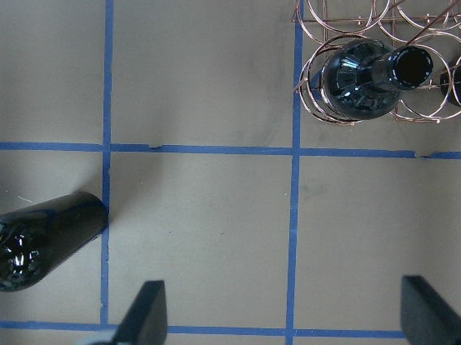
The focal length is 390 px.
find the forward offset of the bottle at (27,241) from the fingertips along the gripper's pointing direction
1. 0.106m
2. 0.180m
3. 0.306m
2.
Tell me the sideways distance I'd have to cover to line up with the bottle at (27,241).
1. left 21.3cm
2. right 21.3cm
1.
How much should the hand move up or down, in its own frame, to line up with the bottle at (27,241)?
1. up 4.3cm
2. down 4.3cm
2.
